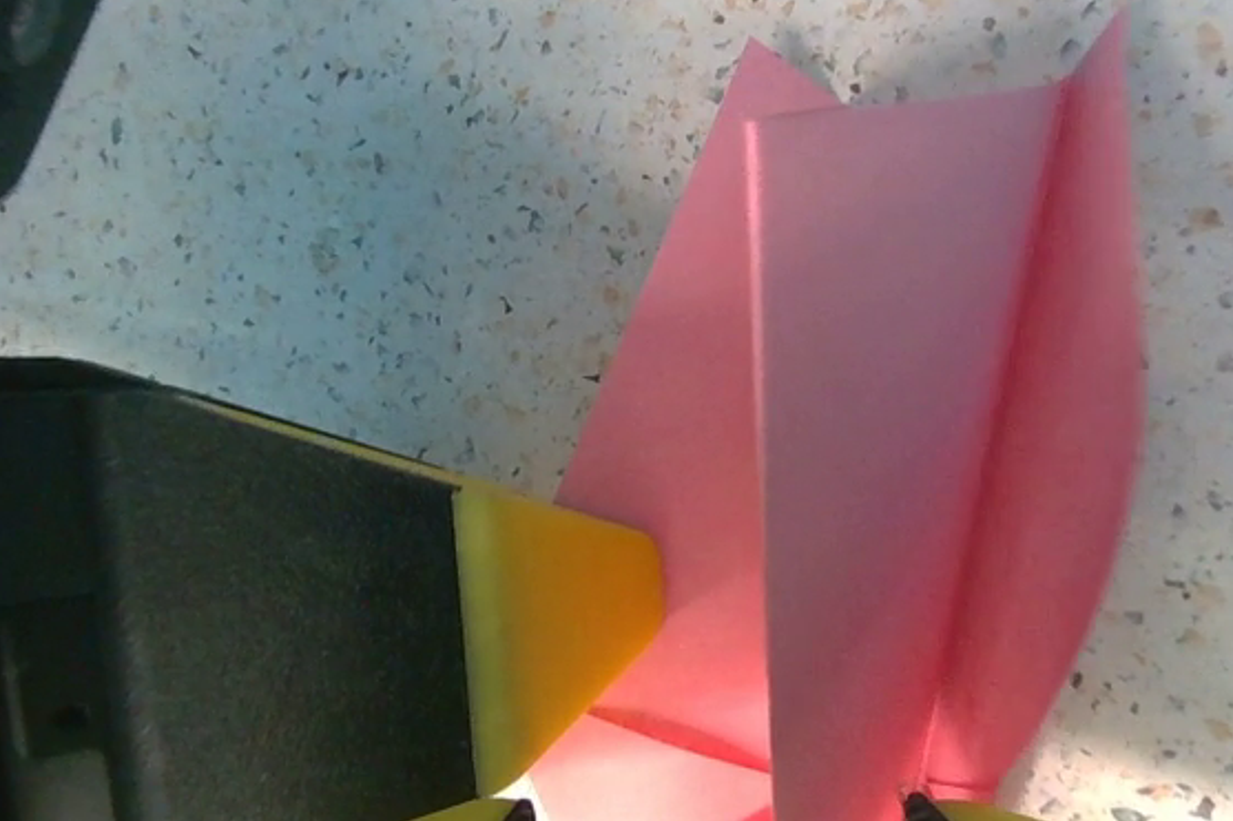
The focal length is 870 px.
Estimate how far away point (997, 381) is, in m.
0.12
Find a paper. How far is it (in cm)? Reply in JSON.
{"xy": [866, 417], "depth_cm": 11.8}
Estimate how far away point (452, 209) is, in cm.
15.6
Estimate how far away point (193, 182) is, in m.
0.18
